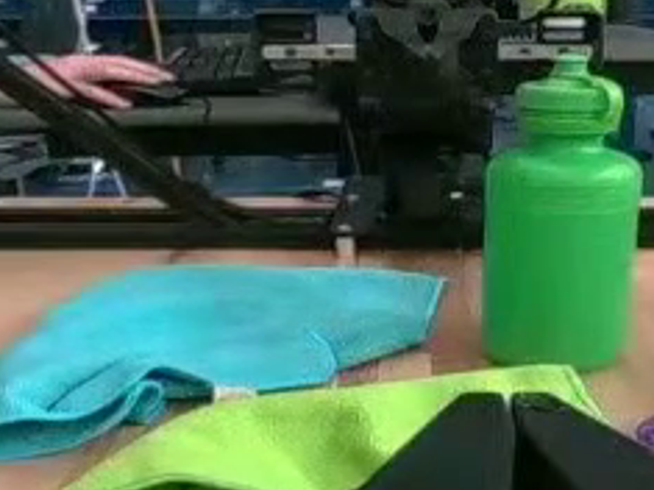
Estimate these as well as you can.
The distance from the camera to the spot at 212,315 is 57.9cm.
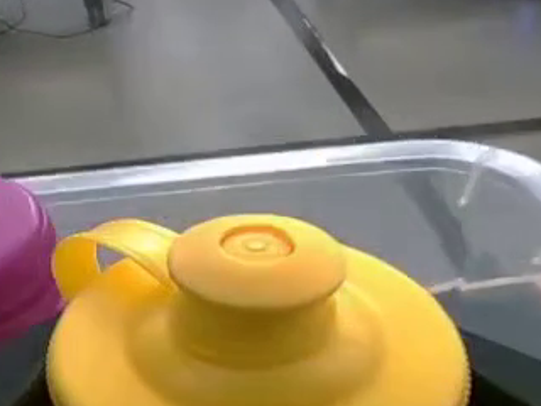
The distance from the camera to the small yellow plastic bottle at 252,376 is 6.7cm.
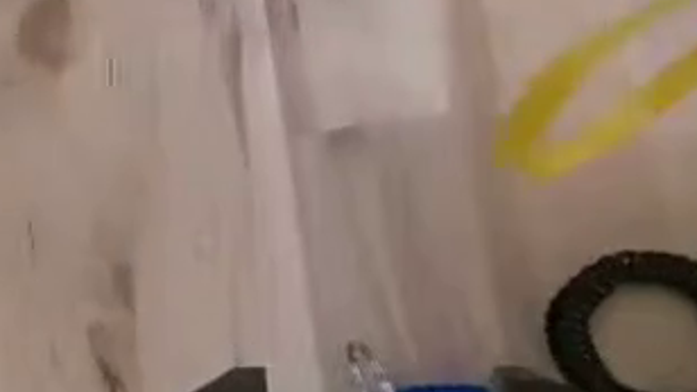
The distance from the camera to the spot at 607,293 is 18.9cm.
